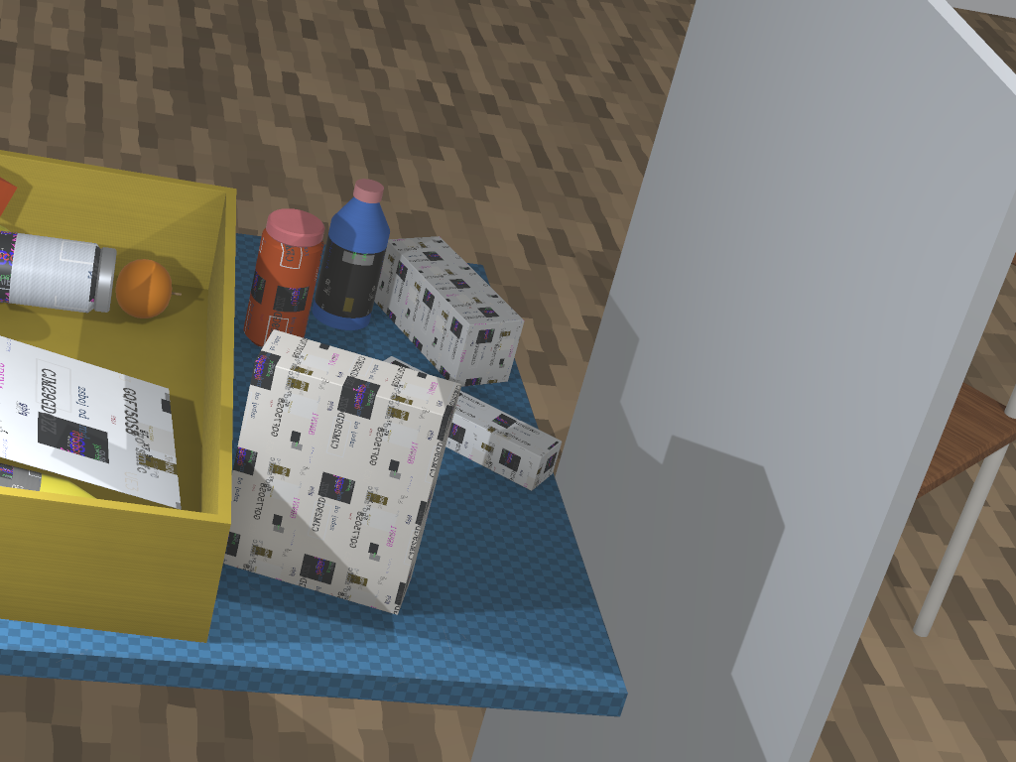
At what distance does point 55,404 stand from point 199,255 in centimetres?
38.6

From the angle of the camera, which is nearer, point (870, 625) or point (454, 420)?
point (454, 420)

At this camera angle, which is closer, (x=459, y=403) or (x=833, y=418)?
(x=833, y=418)

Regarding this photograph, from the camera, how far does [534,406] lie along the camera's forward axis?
3921 mm

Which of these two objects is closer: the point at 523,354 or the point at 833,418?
the point at 833,418

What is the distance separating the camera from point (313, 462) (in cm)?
168.0

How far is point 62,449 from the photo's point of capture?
1713 millimetres

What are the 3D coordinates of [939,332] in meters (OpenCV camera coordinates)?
(0.342, -0.038, 1.602)

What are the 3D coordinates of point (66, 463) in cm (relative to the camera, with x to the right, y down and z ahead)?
(-37.0, 7.0, 169.7)

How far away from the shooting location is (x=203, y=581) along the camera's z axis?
5.299 ft

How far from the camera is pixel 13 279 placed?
1904 mm

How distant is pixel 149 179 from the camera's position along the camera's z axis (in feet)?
6.791

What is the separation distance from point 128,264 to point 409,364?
0.306 m

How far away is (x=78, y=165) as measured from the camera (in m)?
2.059

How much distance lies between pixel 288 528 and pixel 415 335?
0.474 meters

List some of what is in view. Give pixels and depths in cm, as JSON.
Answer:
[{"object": "box", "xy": [448, 311], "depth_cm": 208.7}]

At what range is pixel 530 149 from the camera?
4998 mm

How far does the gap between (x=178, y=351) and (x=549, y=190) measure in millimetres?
2858
